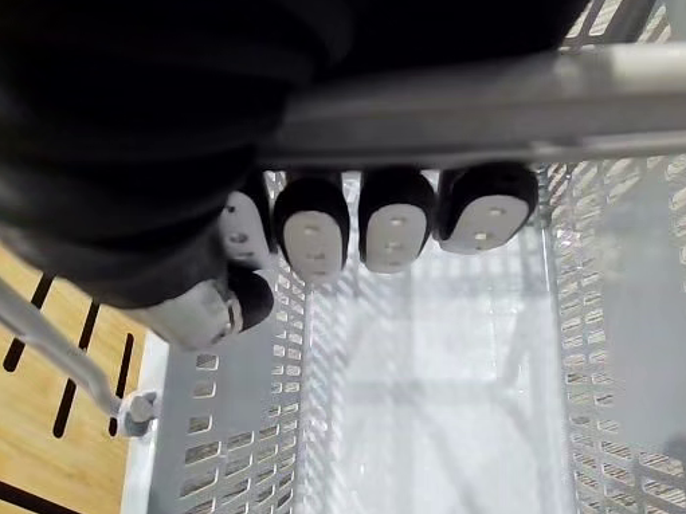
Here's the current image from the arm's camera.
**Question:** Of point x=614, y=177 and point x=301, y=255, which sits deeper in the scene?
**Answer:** point x=614, y=177

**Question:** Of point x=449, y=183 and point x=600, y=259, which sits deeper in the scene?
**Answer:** point x=600, y=259

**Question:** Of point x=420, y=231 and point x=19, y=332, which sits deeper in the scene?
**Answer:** point x=19, y=332

